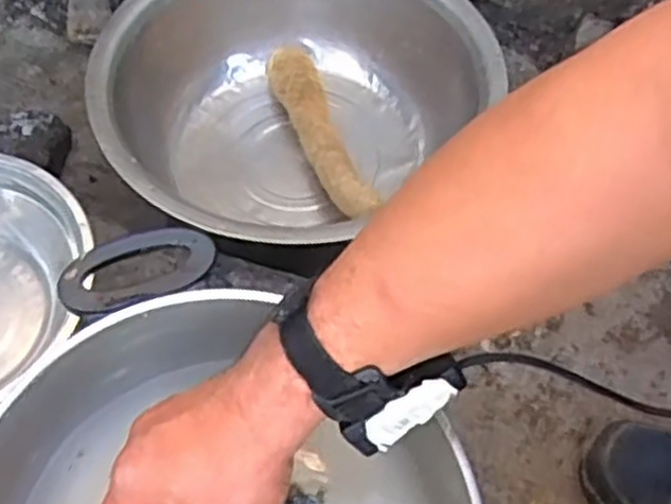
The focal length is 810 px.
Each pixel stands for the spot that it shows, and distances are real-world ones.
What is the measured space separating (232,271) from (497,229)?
49.0 centimetres

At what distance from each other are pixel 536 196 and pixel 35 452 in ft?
1.26

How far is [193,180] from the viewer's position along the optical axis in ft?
3.02

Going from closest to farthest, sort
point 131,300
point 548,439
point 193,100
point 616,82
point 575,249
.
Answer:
point 616,82
point 575,249
point 131,300
point 548,439
point 193,100

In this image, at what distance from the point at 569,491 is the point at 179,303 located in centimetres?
36.3

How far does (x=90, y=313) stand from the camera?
51.0cm

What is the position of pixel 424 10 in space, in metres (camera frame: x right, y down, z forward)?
(0.103, -0.280, 0.927)

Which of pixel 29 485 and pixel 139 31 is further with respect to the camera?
pixel 139 31

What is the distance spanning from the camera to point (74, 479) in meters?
0.54

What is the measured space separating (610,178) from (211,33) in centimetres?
74.8

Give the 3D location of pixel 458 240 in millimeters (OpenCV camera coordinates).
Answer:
(48, -5, 322)

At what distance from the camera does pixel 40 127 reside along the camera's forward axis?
911 millimetres

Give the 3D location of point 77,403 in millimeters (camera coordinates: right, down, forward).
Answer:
(-173, 101, 547)

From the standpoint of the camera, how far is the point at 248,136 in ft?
3.17

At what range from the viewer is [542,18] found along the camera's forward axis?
0.98 m

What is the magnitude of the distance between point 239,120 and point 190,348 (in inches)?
18.74

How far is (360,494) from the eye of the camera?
541 millimetres

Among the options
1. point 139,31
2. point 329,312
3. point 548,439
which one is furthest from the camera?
point 139,31

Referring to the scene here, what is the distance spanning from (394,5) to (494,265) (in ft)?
2.26

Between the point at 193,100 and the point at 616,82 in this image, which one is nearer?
the point at 616,82

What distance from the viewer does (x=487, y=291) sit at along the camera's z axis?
332mm

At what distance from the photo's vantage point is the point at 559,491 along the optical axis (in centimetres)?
67.1

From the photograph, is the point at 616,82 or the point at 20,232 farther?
the point at 20,232
